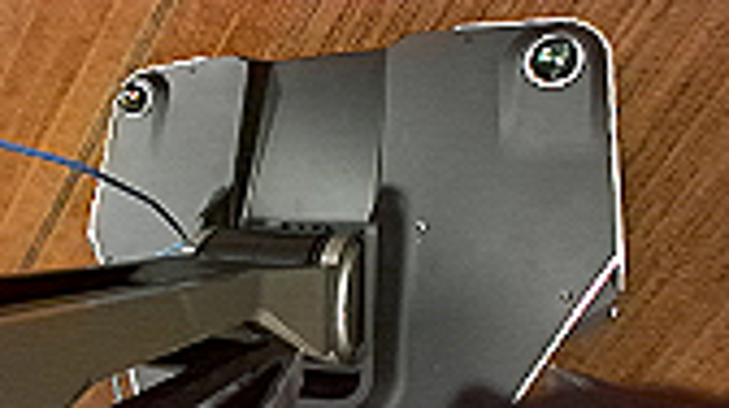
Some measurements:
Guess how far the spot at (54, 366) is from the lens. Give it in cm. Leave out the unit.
14.5
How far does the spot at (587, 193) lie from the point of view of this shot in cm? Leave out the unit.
37.0
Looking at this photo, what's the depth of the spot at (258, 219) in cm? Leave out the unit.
50.1
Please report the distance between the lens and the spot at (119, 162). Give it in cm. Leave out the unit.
55.4
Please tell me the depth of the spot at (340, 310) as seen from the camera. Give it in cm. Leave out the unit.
33.3
